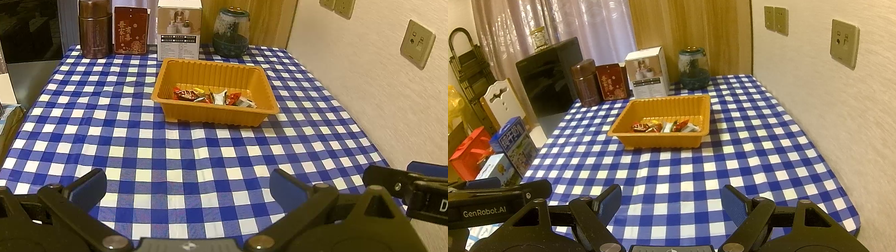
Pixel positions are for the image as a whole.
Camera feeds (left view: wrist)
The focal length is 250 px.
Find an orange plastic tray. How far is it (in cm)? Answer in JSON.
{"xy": [173, 75], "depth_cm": 67.7}
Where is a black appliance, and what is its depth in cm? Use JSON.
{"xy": [34, 15], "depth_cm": 81.1}
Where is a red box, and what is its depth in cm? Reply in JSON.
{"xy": [131, 30], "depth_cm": 75.2}
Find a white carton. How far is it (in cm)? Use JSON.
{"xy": [178, 29], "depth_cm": 73.4}
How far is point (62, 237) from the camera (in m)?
0.06
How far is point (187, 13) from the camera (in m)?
0.70
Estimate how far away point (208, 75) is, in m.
0.68
